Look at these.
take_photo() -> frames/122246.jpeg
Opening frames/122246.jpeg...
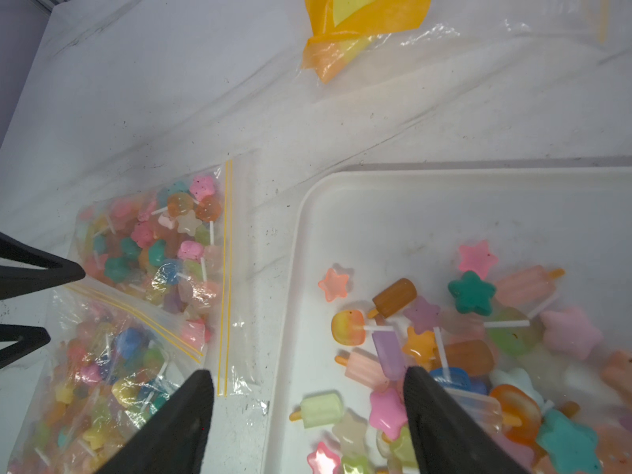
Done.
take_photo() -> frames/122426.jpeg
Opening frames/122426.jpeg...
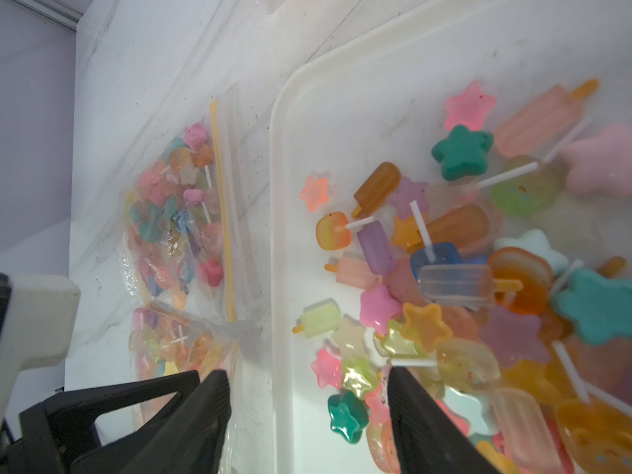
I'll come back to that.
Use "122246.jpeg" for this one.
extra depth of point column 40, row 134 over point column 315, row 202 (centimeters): 16.3
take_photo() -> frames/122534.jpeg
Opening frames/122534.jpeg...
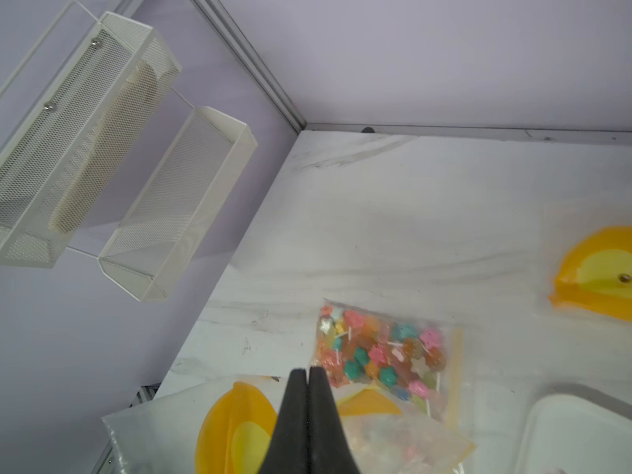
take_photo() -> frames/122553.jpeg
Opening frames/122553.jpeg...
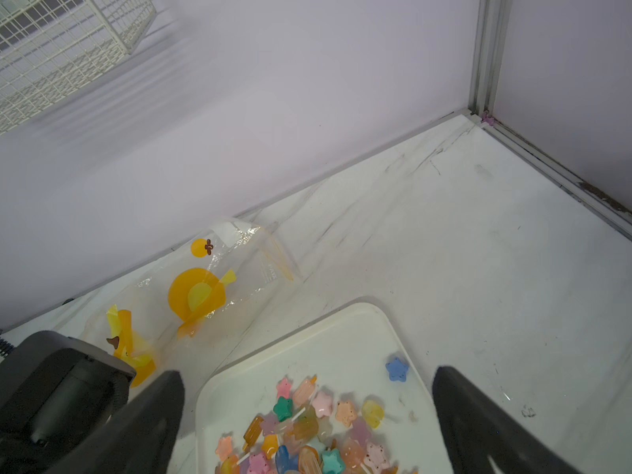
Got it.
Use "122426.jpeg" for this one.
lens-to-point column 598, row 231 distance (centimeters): 10.3
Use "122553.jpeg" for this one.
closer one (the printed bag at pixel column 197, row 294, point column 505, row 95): printed bag at pixel column 197, row 294
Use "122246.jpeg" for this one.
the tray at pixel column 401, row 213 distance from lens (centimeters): 18.9
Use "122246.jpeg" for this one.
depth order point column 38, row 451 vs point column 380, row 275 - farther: point column 38, row 451
